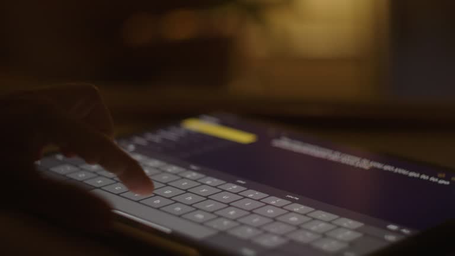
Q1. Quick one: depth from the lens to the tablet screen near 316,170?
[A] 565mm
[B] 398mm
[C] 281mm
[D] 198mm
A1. A

